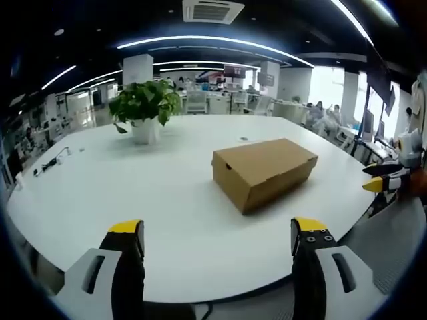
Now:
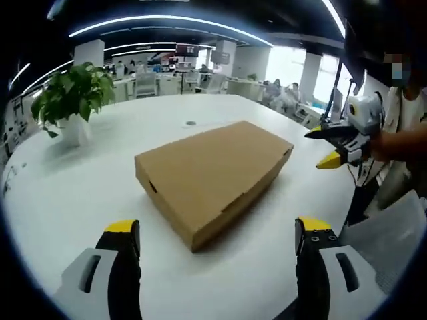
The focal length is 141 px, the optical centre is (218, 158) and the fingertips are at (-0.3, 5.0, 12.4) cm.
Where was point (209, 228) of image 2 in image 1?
[258, 192]
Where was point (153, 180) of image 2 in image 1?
[228, 163]
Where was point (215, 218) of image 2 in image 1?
[262, 182]
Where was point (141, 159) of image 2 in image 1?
[218, 153]
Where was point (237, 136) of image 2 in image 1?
[279, 147]
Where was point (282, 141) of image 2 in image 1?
[309, 152]
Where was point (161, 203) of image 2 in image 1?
[230, 178]
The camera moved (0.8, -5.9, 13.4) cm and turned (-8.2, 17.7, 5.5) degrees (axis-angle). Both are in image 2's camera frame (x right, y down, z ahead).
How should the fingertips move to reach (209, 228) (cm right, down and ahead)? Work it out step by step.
In image 1: (258, 192)
Lens distortion: too large to triangulate
Estimated depth ~ 14.2 cm
Right of the camera ~ -1.0 cm
Down from the camera ~ 7.7 cm
From the fingertips = (right, down, depth) - fingertips = (-1.0, 7.7, 14.2) - (-0.3, 5.0, 12.4) = (-0.7, 2.7, 1.8) cm
Between the fingers? no
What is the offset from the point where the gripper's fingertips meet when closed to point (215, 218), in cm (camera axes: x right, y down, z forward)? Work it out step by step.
In image 1: (262, 182)
Lens distortion: small
With the camera's turn undone = (262, 182) rotated by (8.2, -17.7, -5.5) degrees = (218, 159)
Shift in y = 159 - 218 = -59 px
Pixels from centre = 159 - 158 = 1 px
Depth = (focal length * move down - pixels from centre * move ahead) / shift = (141 * (-5.9) - 1 * 13.4) / (-59) = (-831.9 - 13.4) / (-59) = -845.3 / (-59) = 14.3 cm
Right of the camera ~ -0.4 cm
Down from the camera ~ 6.4 cm
From the fingertips = (right, down, depth) - fingertips = (-0.4, 6.4, 14.3) - (-0.3, 5.0, 12.4) = (-0.1, 1.4, 1.9) cm
Between the fingers? no
